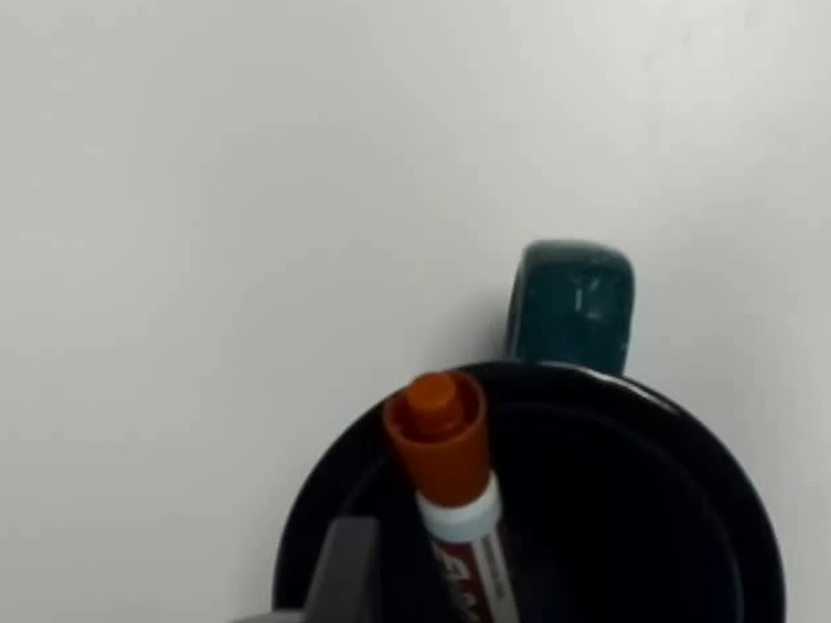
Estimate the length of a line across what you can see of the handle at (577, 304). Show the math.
Actual size ≈ 2.7 cm
Opposite edges: (512, 295), (633, 313)
Size in the image = √((633 - 512)² + (313 - 295)²) = 122 px
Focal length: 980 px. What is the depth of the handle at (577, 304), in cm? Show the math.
Depth = focal length × actual size / size in the image = 980 × 2.7 / 122 = 21.7 cm
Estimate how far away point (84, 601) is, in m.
0.289
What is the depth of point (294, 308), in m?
0.286
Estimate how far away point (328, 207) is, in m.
0.285
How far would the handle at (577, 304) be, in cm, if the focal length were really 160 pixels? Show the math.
Depth = focal length × actual size / size in the image = 160 × 2.7 / 122 = 3.5 cm
